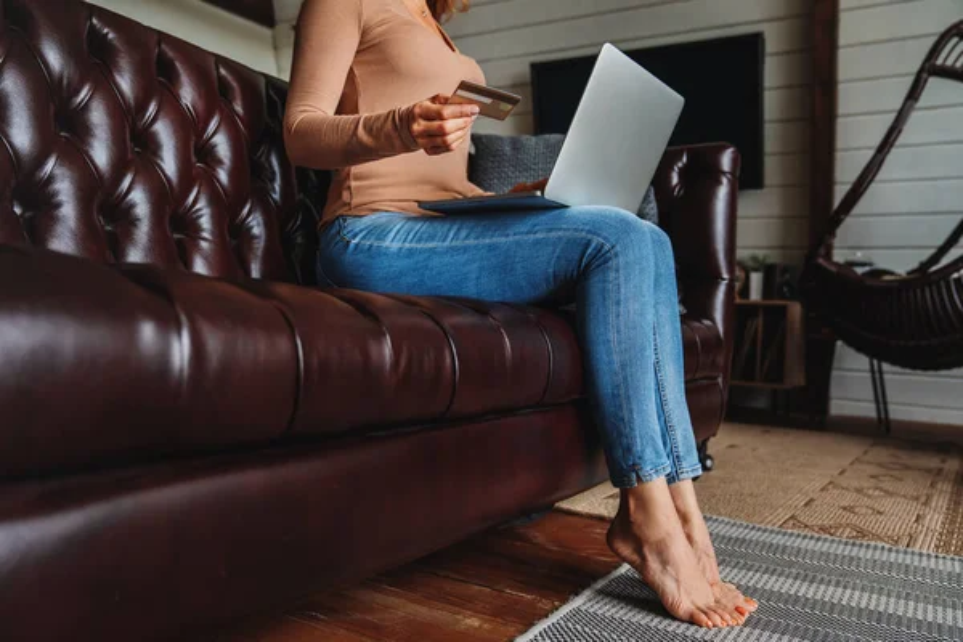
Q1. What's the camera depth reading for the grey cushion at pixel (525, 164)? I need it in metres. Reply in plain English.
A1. The grey cushion at pixel (525, 164) sits about 2.29 meters away.

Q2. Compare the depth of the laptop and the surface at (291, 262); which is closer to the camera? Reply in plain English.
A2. The laptop is closer.

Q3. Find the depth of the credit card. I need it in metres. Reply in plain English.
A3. Close to 1.44 meters.

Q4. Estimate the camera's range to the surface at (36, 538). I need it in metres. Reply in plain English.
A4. About 1.01 meters.

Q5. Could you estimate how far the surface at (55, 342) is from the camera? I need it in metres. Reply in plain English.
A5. Around 1.02 meters.

